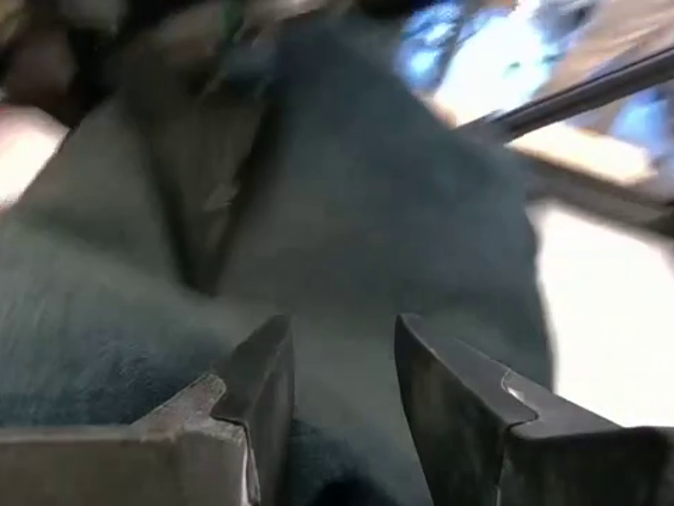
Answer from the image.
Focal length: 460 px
**Would the spot at column 625, row 235 be farther from the viewpoint than the spot at column 524, row 409?**
yes

**Would the spot at column 659, row 198 be farther from the viewpoint than the spot at column 566, row 427?**
yes

**Would the spot at column 645, row 182 be farther from the viewpoint than the spot at column 462, row 471?**
yes

**Tell me the distance from the camera to the spot at column 253, row 359. A rough figure will do.**
78 millimetres

**Say how far the spot at column 253, row 359 is from the spot at column 462, row 471. A rough figure will do.**
38 millimetres

**Distance of the spot at column 659, row 198 relative to the spot at column 645, row 182? A rough figure will do.**
24 millimetres

